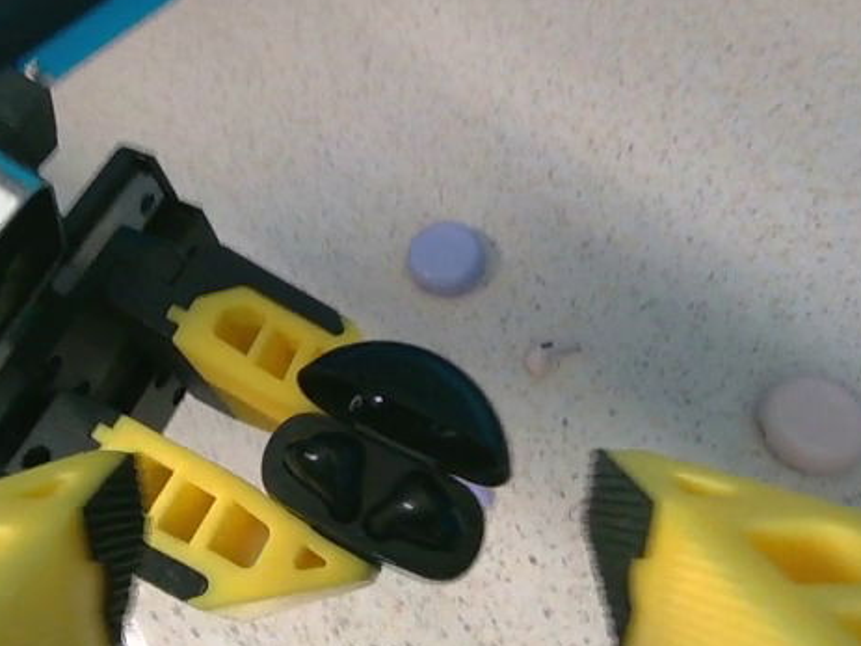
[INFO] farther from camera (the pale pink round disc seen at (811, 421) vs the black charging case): The pale pink round disc
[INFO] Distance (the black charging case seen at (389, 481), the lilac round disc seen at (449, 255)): 31.7 cm
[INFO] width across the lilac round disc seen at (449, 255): 5.3 cm
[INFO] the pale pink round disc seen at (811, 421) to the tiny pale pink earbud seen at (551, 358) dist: 13.2 cm
